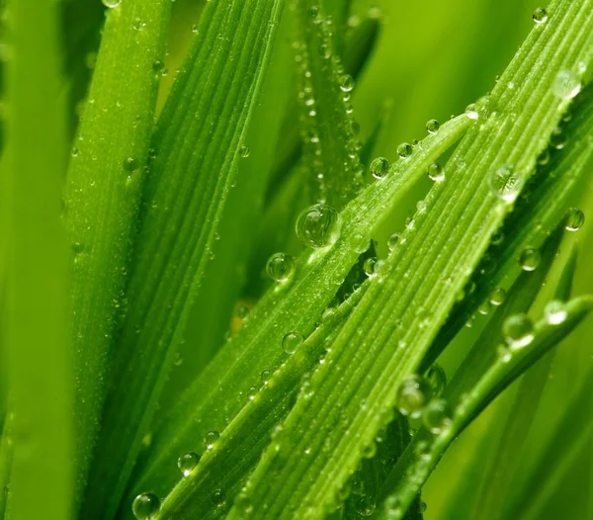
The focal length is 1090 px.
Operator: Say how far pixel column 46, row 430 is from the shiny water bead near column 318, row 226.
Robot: ~20 millimetres
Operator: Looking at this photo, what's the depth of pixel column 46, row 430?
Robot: About 34 millimetres from the camera.
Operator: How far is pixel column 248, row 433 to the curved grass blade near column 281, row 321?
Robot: 6 millimetres or so.
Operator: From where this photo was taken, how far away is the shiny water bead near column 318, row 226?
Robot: The depth is 51 millimetres.
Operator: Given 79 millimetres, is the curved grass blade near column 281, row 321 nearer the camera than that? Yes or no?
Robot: yes
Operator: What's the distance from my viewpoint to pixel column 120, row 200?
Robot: I'd say 51 millimetres.
